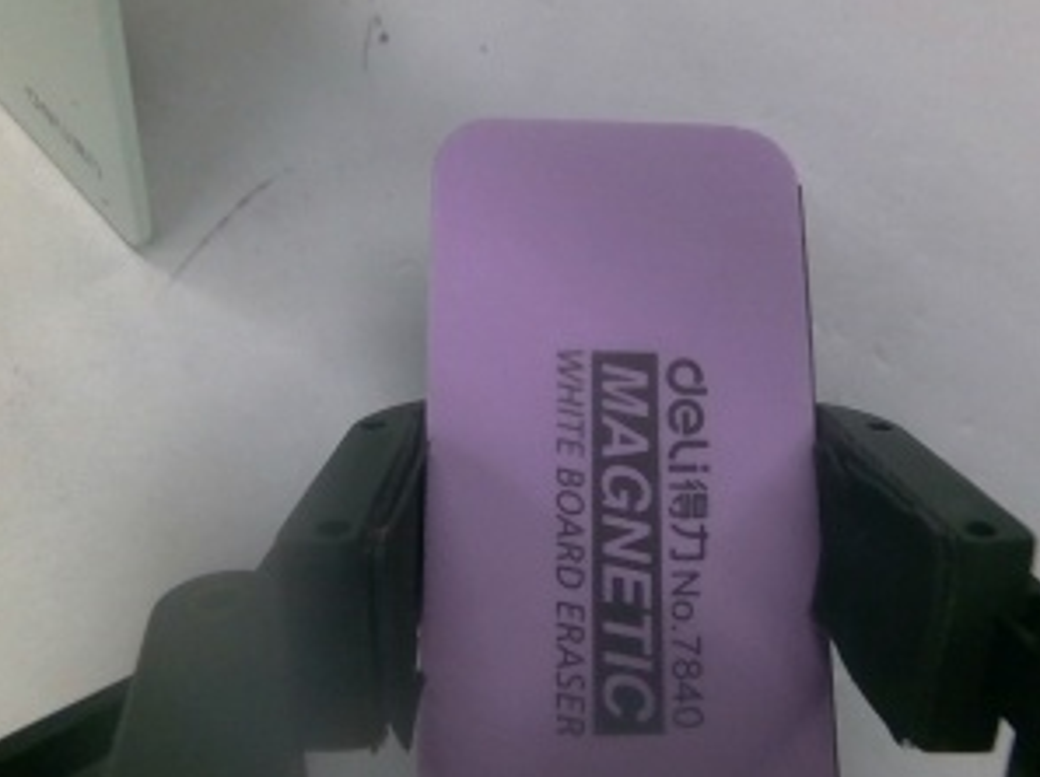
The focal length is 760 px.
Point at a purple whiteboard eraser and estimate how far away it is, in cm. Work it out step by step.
Position in the image: (628, 694)
Endpoints: (428, 477), (814, 477)
Apparent size = 814 - 428 = 386 px
True size ~ 4.2 cm
Depth = focal length * true size / apparent size = 760 * 4.2 / 386 = 8.3 cm
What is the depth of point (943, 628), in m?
0.066
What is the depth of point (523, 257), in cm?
8.6
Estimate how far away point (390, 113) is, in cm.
15.2
